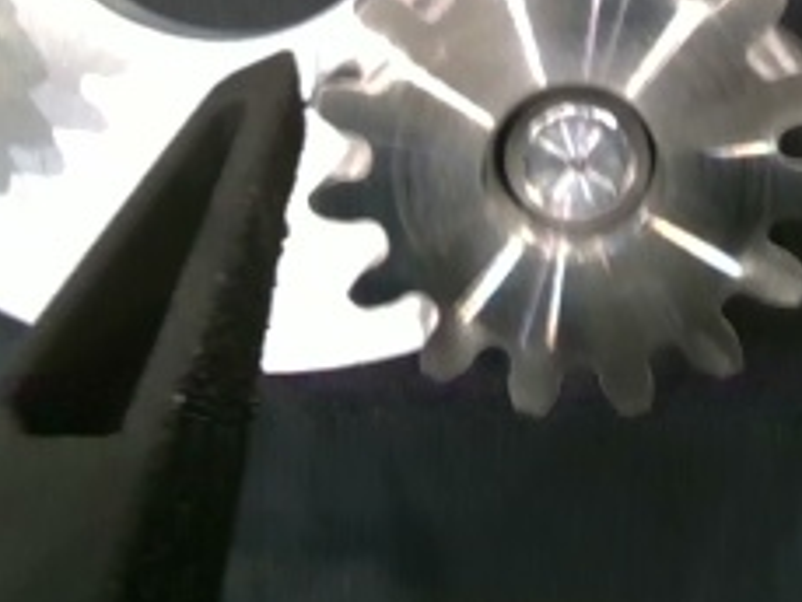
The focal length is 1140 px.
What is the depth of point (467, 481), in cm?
15.9
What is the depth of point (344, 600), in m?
0.165
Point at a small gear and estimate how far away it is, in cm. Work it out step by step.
Pixel: (583, 89)
Endpoints: (347, 160), (774, 146)
Size in pixels = √((774 − 347)² + (160 − 146)²) = 427 px
Actual size ≈ 4.0 cm
Depth = focal length × actual size ÷ size in pixels = 1140 × 4.0 ÷ 427 = 10.7 cm
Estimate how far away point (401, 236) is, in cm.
10.9
